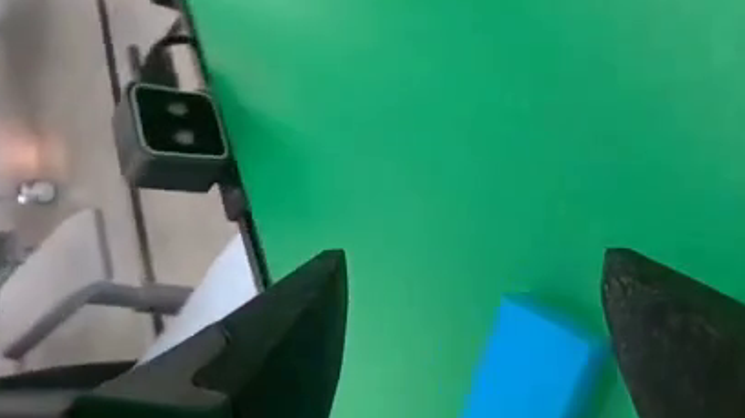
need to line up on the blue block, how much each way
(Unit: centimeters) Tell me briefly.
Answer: 1.8 cm to the right and 6.1 cm down.
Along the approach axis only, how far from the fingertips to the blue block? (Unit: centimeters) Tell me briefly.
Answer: 3.5 cm forward.
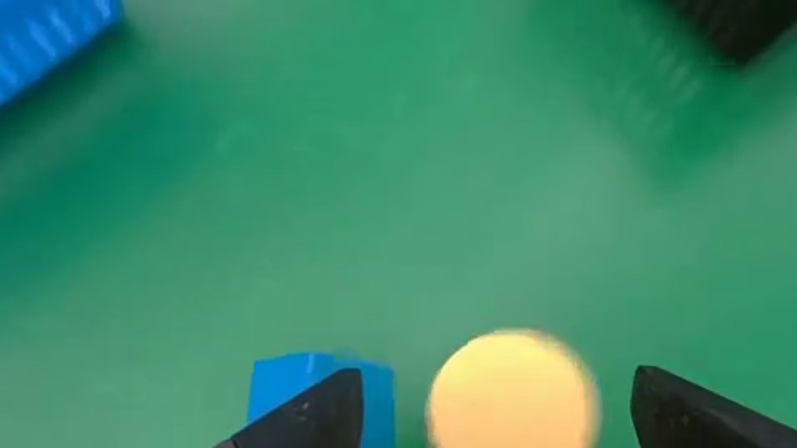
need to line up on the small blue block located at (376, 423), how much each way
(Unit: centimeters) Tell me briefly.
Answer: 2.8 cm to the left and 2.2 cm down.
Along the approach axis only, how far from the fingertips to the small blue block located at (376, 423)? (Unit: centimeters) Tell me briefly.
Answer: 2.4 cm forward.
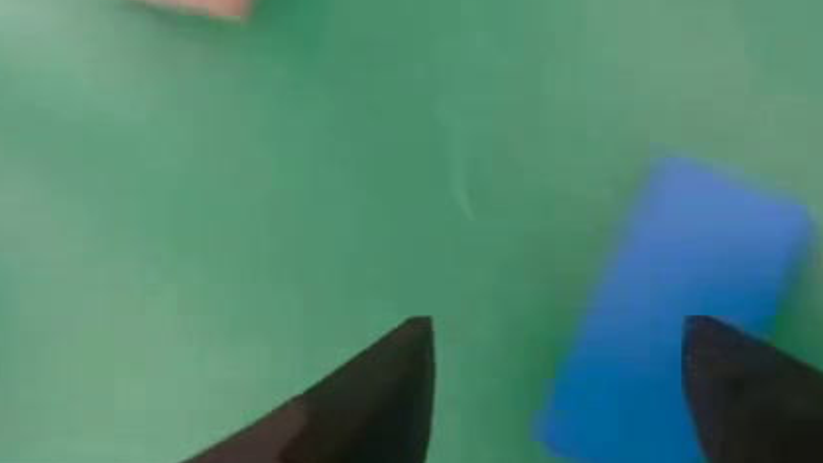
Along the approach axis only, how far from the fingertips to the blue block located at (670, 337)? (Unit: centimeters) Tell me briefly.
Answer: 0.6 cm forward.
